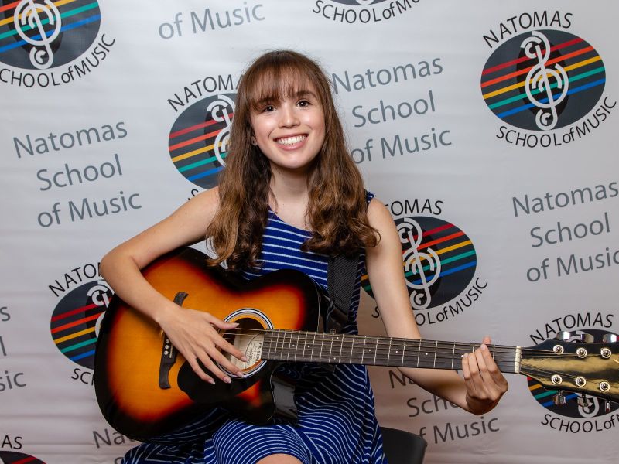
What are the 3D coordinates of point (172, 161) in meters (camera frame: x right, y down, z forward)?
(-0.52, -0.27, 2.58)

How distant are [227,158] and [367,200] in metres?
0.40

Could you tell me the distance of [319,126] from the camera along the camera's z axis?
5.68 feet

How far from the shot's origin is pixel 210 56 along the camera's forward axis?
2530 millimetres

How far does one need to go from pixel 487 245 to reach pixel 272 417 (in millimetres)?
1413

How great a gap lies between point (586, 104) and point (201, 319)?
68.1 inches

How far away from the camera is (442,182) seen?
2585 mm

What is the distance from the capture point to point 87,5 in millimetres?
2524

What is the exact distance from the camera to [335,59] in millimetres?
2535

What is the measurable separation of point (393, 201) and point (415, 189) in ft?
0.32

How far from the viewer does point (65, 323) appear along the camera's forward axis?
266 centimetres

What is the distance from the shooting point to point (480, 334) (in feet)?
8.67

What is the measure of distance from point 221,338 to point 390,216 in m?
0.57

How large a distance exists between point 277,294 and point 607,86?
166 centimetres

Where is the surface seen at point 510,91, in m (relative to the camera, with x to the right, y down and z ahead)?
(0.75, -0.52, 2.54)

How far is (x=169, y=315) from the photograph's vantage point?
5.34 ft

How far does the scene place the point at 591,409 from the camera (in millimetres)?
2647

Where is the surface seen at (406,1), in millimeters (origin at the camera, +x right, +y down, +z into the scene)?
(357, -849, 2511)
